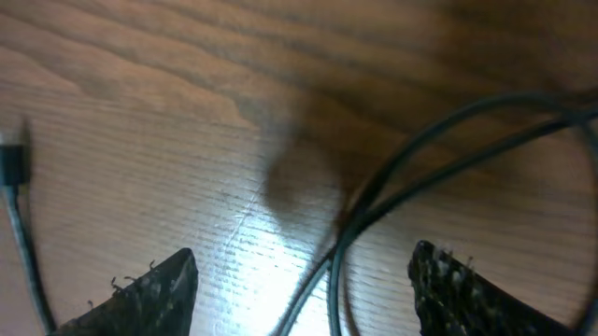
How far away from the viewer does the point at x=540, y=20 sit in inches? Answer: ~4.4 inches
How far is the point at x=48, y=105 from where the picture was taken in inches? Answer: ~6.0 inches
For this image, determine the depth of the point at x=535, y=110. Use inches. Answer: ~4.6 inches
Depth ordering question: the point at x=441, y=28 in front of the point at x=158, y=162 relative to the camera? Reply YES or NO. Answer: YES
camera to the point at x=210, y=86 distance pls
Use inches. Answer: ~5.4 inches
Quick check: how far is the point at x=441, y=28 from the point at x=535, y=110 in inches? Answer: ~1.9 inches
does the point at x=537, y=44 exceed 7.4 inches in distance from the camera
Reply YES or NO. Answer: NO
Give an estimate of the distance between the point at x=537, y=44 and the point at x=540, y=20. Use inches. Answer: ~0.3 inches
